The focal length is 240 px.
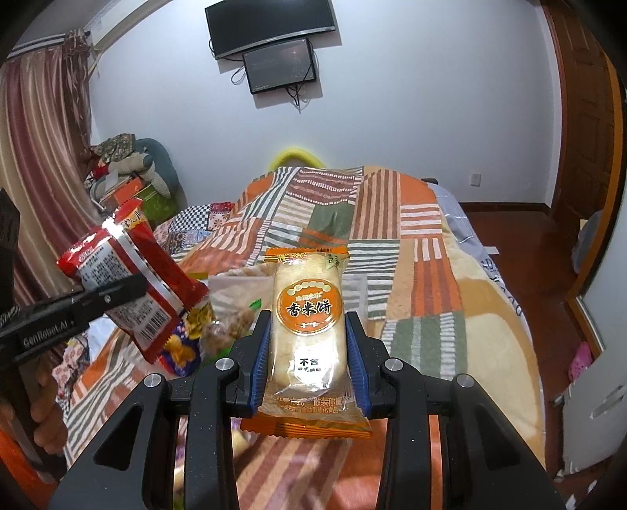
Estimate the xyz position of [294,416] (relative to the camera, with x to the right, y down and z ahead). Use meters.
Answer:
(-0.005, 0.064, 0.085)

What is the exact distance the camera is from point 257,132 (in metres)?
1.373

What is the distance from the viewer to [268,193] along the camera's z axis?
2.106 feet

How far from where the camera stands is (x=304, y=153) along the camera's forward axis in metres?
1.416

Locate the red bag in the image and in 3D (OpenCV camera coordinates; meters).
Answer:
(127, 270), at (-0.138, 0.008, 0.150)

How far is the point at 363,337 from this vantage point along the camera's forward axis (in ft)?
0.312

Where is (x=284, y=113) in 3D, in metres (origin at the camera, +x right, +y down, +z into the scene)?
(-0.133, -0.899, 1.283)

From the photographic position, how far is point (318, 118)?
128.6 cm

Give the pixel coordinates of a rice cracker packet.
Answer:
(308,326)

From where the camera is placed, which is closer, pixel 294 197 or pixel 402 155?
pixel 294 197

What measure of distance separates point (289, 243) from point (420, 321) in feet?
1.177

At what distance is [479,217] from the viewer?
142.1 cm

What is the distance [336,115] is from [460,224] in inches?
43.04

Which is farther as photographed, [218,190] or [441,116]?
[218,190]

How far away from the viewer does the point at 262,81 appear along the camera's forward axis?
1098mm

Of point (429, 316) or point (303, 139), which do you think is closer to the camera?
point (429, 316)

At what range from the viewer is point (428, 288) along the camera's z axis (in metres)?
0.316

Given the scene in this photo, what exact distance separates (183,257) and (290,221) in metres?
0.296

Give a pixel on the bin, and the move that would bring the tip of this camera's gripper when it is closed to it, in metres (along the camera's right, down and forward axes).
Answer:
(359, 286), offset (0.053, -0.009, 0.116)

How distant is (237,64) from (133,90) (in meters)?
0.911

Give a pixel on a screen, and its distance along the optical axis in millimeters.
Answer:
(278, 67), 1037 millimeters
